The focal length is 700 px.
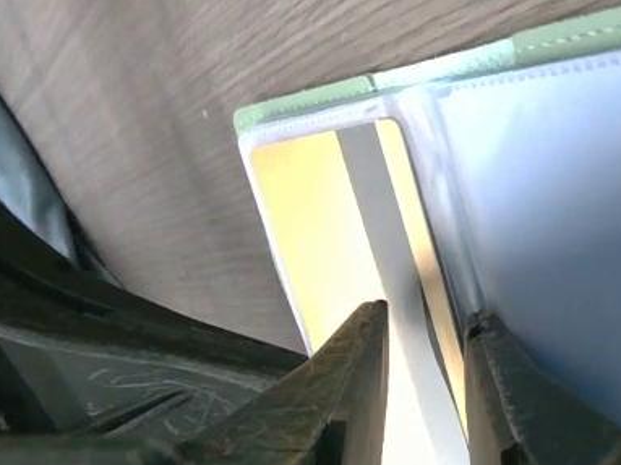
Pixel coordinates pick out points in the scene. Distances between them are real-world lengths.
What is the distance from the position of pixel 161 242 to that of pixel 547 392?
0.773 ft

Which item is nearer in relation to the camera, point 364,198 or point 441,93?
point 441,93

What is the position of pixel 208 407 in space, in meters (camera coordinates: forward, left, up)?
(0.195, 0.026, -0.047)

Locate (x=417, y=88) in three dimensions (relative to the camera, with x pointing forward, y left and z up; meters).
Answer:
(0.132, -0.021, 0.027)

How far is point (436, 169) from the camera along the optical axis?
0.430 feet

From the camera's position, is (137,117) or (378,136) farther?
(137,117)

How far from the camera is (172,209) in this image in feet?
0.92

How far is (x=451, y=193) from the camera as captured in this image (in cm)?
13.0

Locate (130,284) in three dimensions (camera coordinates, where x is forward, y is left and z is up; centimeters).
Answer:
(36.8, 8.6, -2.6)

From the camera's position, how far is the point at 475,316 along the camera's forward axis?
0.434 ft

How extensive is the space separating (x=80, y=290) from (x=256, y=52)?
81 millimetres

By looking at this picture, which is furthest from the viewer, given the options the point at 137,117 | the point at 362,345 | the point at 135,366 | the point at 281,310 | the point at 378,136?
the point at 137,117

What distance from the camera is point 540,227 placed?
0.11 m

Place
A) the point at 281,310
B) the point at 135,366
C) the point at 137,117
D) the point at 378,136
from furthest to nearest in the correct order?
the point at 137,117 → the point at 281,310 → the point at 135,366 → the point at 378,136

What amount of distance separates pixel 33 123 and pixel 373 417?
0.35m

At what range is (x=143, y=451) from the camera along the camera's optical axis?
0.121ft

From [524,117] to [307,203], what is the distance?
0.240 feet

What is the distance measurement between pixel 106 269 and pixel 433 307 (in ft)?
0.92

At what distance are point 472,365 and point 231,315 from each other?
0.558 ft

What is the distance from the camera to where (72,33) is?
30.5 centimetres

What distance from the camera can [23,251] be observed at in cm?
20.8

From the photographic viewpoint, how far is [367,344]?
118 mm

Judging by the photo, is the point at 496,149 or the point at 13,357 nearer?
the point at 496,149
